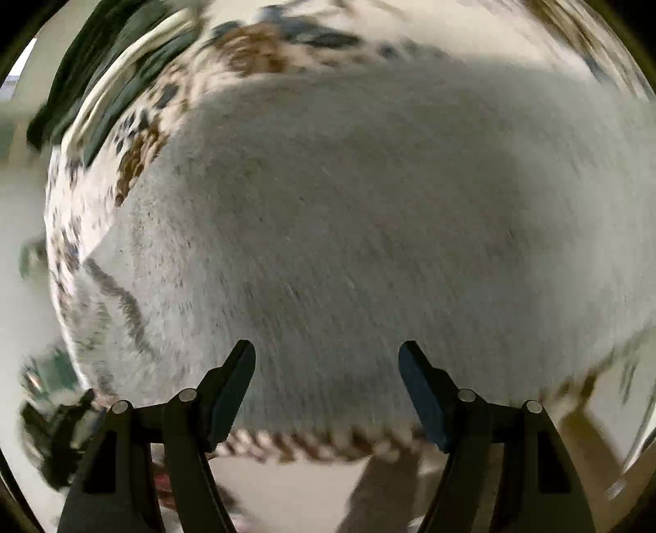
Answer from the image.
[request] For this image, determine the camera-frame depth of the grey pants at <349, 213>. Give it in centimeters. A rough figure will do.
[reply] 17 centimeters.
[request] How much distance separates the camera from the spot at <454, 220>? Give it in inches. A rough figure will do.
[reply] 6 inches.
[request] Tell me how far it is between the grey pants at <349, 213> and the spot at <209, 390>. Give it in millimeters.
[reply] 142 millimeters.
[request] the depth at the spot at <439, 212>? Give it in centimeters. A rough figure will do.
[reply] 15 centimeters.
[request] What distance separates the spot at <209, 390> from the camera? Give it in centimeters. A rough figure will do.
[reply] 7 centimeters.
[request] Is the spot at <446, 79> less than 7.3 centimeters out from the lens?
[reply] No.
